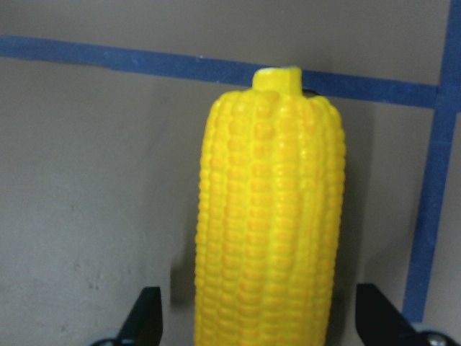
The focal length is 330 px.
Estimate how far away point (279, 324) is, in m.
0.108
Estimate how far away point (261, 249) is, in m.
0.104
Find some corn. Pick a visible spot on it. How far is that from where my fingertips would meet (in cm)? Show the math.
Where the fingertips would meet: pixel (256, 294), depth ~ 16.0 cm
Corn: pixel (274, 151), depth ~ 10.1 cm
Ahead = object depth - fingertip depth = 10.1 - 16.0 = -5.9 cm
Right of the fingertips ~ 0.1 cm
Down from the fingertips ~ -6.5 cm
Distance = sqrt(ahead**2 + right**2 + down**2) = sqrt((-5.9)**2 + 0.1**2 + (-6.5)**2) = 8.8 cm
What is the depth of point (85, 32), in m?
0.143
